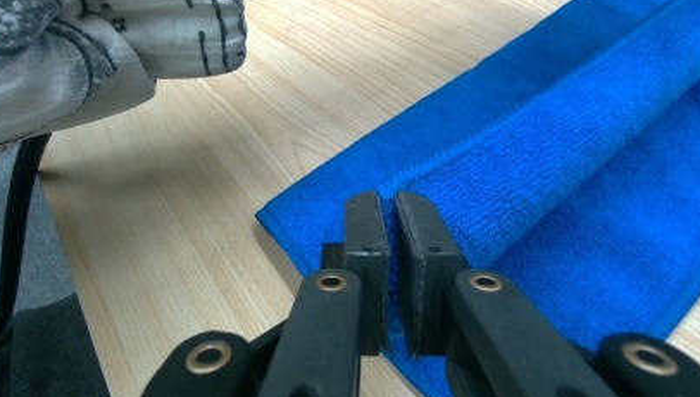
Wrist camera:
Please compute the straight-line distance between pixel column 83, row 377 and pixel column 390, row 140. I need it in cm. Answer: 20.3 centimetres.
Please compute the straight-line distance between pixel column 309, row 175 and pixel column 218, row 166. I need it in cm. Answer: 6.0 centimetres.
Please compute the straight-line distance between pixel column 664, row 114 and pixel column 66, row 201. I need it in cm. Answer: 32.1 centimetres.
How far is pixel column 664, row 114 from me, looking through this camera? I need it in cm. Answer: 18.4 centimetres.
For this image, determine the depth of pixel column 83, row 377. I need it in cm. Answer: 19.5 centimetres.
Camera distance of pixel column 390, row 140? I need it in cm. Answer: 20.0 centimetres.
